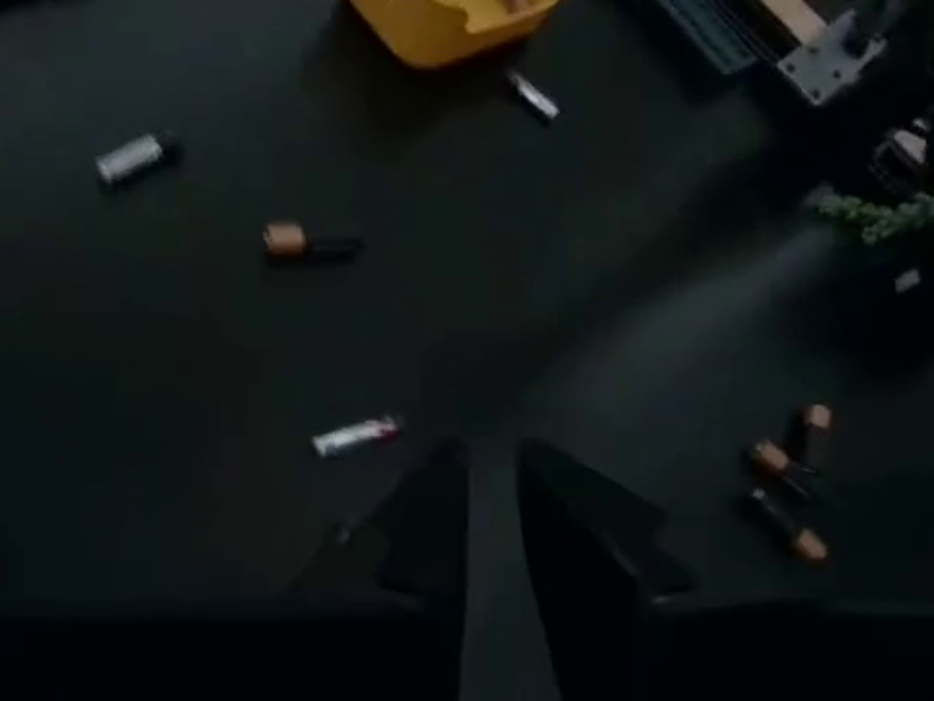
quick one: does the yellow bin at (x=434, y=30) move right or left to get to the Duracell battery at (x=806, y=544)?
right
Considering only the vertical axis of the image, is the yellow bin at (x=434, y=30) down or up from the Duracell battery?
up
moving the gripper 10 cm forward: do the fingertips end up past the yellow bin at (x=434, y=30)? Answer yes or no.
No
